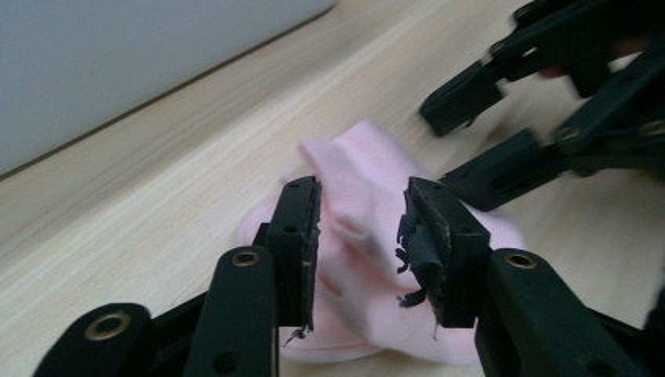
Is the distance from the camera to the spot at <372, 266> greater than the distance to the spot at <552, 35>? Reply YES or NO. NO
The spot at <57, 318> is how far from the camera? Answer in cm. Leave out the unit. 12.9
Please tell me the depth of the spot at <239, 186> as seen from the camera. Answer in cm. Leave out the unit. 16.7
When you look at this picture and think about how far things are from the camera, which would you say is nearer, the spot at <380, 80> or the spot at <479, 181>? spot at <479, 181>
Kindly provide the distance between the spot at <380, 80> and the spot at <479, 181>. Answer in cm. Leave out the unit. 11.1
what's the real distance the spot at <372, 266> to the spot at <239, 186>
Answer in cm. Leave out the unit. 8.9
